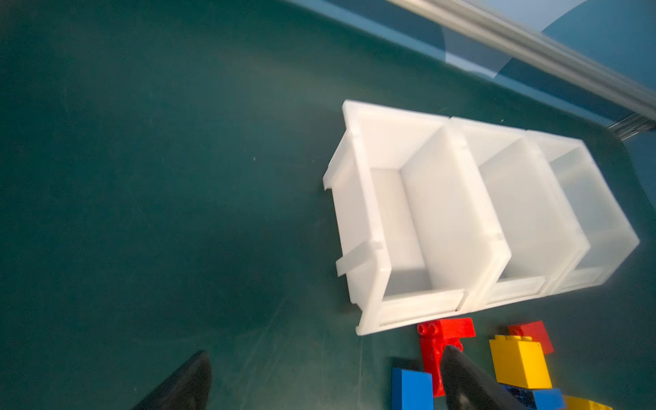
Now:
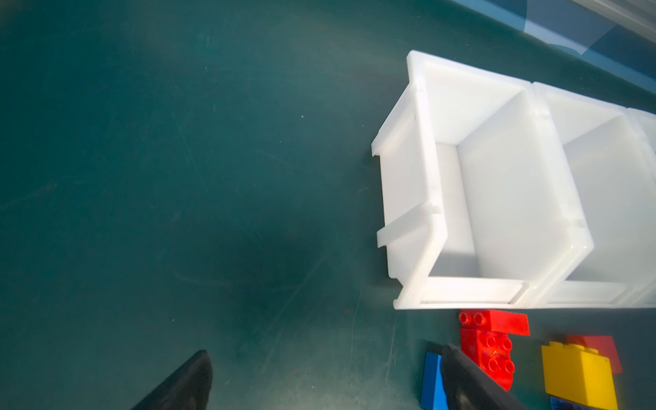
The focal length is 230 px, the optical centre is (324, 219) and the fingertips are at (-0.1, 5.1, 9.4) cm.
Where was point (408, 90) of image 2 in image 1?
[346, 136]
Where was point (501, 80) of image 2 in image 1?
[424, 118]
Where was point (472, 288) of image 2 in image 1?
[423, 303]
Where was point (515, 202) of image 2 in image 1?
[449, 221]
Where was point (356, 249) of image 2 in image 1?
[318, 281]
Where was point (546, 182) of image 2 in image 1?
[469, 204]
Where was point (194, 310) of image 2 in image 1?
[158, 373]
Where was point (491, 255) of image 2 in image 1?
[437, 268]
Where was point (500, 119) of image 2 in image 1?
[429, 149]
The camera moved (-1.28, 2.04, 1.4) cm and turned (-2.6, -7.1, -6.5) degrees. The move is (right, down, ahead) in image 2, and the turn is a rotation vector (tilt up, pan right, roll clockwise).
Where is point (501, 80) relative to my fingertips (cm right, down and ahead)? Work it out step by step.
In image 1: (424, 118)
Lens distortion: small
With the camera's turn undone = (424, 118) rotated by (2.6, 7.1, 6.5) degrees = (475, 113)
Parallax in y = 113 - 80 = 33 px
Pixels from centre = 113 - 219 = -106 px
Depth = (focal length * move down - pixels from centre * move ahead) / parallax = (230 * 2.04 - (-106) * 1.4) / 33 = (469.2 - (-148.4)) / 33 = 617.6 / 33 = 18.7 cm
Right of the camera ≈ 14.5 cm
Down from the camera ≈ -10.7 cm
Offset = (right, down, depth) - fingertips = (14.5, -10.7, 18.7) - (-0.1, 5.1, 9.4) = (14.6, -15.8, 9.3) cm
Would closing now pinch that exact spot? no
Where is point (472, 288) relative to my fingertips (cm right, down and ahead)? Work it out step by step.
In image 1: (423, 303)
Lens distortion: small
With the camera's turn undone = (423, 303) rotated by (2.6, 7.1, 6.5) degrees = (446, 309)
Parallax in x = 446 - 472 = -26 px
Pixels from centre = 446 - 324 = 122 px
Depth = (focal length * move right - pixels from centre * move ahead) / parallax = (230 * (-1.28) - 122 * 1.4) / (-26) = (-294.4 - 170.8) / (-26) = -465.2 / (-26) = 17.9 cm
Right of the camera ≈ 11.6 cm
Down from the camera ≈ 5.0 cm
Offset = (right, down, depth) - fingertips = (11.6, 5.0, 17.9) - (-0.1, 5.1, 9.4) = (11.7, -0.1, 8.5) cm
Would closing now pinch that exact spot? no
